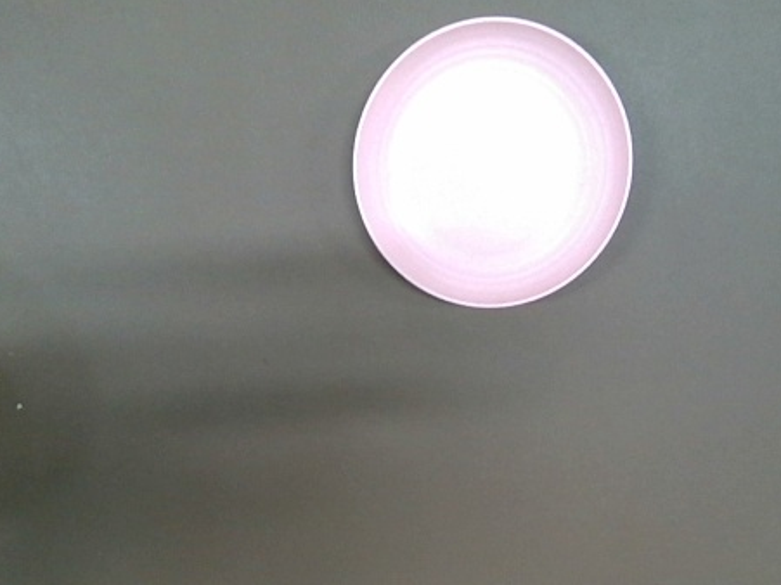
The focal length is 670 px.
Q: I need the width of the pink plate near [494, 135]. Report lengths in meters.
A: ~0.196 meters
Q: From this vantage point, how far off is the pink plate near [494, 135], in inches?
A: ~18.9 inches
